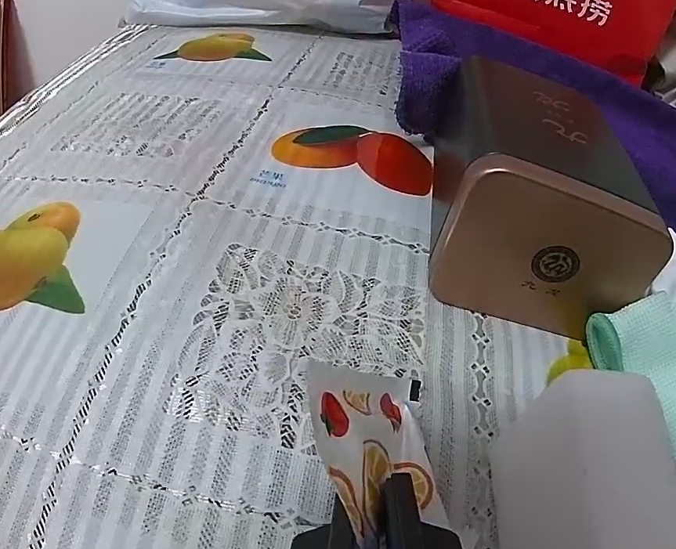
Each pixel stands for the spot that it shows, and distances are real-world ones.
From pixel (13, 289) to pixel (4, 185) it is 3.2in.
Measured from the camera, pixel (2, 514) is 3.9in away.
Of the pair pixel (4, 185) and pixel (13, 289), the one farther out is pixel (4, 185).
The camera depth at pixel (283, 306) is 6.5in.
